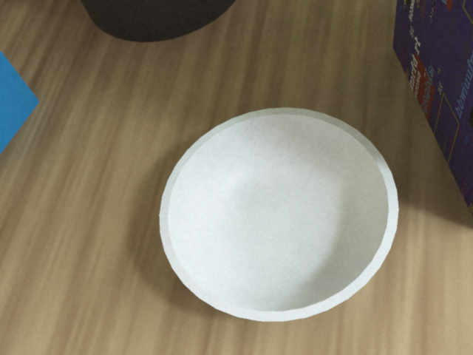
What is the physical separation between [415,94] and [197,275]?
0.115 m

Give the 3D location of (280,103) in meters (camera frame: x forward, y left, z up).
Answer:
(0.234, -0.019, 0.031)

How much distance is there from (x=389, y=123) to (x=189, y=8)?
10.6cm

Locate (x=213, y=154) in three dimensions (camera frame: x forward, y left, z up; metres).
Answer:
(0.206, 0.008, 0.008)

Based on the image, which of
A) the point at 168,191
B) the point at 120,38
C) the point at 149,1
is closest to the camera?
the point at 168,191

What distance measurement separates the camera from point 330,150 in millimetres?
202

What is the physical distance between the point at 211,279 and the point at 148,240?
38 millimetres

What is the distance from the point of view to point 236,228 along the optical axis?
0.203 metres

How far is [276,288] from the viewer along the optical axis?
0.187m

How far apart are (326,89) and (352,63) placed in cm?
1.8

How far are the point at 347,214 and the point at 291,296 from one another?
0.120 feet

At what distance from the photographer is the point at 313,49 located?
0.246m

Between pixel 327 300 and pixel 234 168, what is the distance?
0.067 metres

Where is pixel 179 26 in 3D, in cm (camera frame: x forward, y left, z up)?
(26.0, 2.7, 7.1)

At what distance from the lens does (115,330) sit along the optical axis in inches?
7.68

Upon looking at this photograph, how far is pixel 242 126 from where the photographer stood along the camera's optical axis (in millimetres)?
205

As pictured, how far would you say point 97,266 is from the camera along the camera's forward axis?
210mm

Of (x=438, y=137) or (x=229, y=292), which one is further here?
(x=438, y=137)

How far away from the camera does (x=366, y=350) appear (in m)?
0.177

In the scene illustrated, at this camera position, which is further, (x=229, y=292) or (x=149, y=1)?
(x=149, y=1)

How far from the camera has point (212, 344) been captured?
0.187 meters

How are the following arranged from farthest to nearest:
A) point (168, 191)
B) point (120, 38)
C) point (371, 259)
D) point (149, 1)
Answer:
point (120, 38)
point (149, 1)
point (168, 191)
point (371, 259)
